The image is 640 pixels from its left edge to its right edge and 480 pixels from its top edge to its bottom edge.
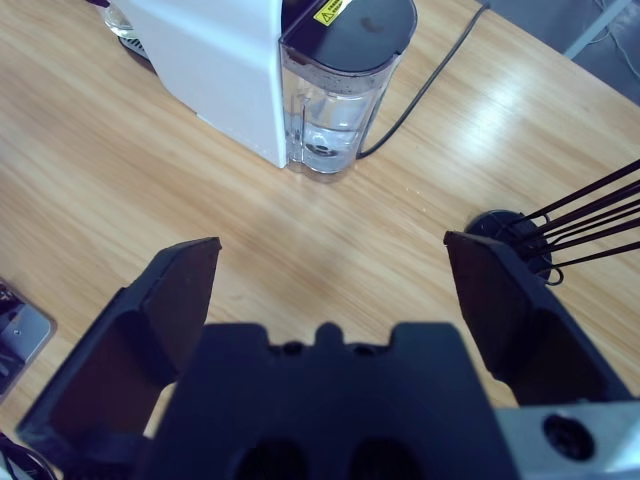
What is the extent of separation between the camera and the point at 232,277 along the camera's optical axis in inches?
12.63

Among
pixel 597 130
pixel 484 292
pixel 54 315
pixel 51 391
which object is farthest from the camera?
pixel 597 130

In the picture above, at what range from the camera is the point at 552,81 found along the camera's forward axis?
0.435 meters

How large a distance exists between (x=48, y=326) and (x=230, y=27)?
0.316 metres

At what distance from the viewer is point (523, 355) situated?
77 millimetres

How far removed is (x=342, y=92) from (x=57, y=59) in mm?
406

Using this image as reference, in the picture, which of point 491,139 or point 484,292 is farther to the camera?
point 491,139

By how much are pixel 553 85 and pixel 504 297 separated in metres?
0.524

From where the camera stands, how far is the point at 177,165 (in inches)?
13.57

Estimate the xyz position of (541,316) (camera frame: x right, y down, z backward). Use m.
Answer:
(0.051, 0.015, -0.071)

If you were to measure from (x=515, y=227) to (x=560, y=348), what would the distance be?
0.342m

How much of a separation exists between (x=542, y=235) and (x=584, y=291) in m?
0.113

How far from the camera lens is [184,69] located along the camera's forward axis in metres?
0.288

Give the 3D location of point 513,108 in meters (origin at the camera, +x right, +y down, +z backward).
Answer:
(0.261, -0.205, -0.415)

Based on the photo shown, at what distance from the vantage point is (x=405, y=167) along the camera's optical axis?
1.234 feet

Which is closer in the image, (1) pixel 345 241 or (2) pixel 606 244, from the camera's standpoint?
(1) pixel 345 241

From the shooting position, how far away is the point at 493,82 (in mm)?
423

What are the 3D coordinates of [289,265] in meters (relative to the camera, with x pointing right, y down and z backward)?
(-0.043, 0.013, -0.331)

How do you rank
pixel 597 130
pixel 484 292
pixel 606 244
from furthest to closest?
pixel 597 130
pixel 606 244
pixel 484 292

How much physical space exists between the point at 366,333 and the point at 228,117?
27.5 centimetres

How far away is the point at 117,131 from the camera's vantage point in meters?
0.347

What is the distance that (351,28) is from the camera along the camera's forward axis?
0.672 ft

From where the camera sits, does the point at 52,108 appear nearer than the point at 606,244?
Yes
